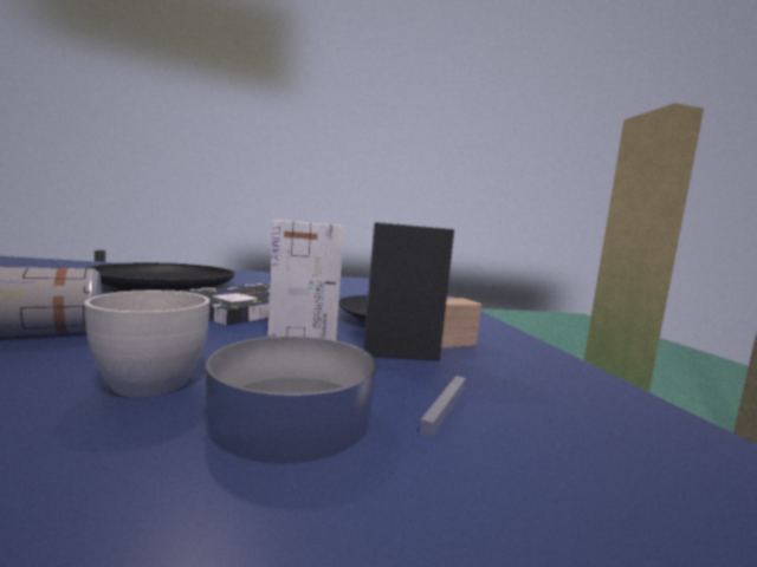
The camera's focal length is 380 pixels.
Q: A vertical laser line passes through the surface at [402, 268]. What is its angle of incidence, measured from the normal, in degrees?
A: 90
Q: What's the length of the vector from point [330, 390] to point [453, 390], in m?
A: 0.127
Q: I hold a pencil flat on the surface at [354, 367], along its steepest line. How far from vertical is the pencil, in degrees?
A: 1
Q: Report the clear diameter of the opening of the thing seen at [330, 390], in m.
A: 0.105
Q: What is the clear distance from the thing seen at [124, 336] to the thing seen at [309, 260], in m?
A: 0.093
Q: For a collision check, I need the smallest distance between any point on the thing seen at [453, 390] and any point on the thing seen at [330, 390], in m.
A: 0.033
